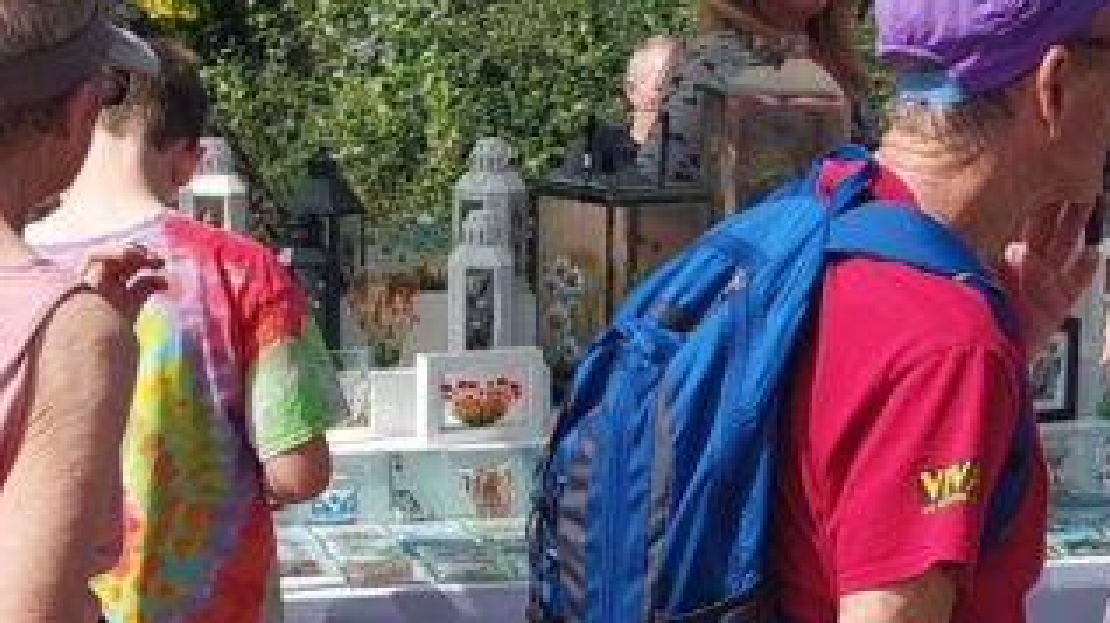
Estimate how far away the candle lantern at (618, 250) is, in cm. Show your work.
Edge pixels: (704, 188), (545, 363)
True span: about 36.4 cm
Span in pixels = sqrt((704 - 545)^2 + (363 - 188)^2) = 236 px
Focal length: about 3070 px
Distance from the camera = focal length * true span / span in pixels = 3070 * 36.4 / 236 = 473.5 cm
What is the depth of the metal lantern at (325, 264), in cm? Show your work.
Edge pixels: (329, 155), (329, 350)
True span: about 31.6 cm
Span in pixels = 350 - 155 = 195 px
Distance from the camera = focal length * true span / span in pixels = 3070 * 31.6 / 195 = 497.5 cm
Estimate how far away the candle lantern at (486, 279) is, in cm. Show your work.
Edge pixels: (489, 208), (489, 350)
True span: about 22.2 cm
Span in pixels = 350 - 208 = 142 px
Distance from the camera = focal length * true span / span in pixels = 3070 * 22.2 / 142 = 480.0 cm
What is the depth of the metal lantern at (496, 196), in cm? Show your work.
Edge pixels: (480, 136), (529, 273)
True span: about 23.3 cm
Span in pixels = sqrt((529 - 480)^2 + (273 - 136)^2) = 145 px
Distance from the camera = focal length * true span / span in pixels = 3070 * 23.3 / 145 = 493.3 cm
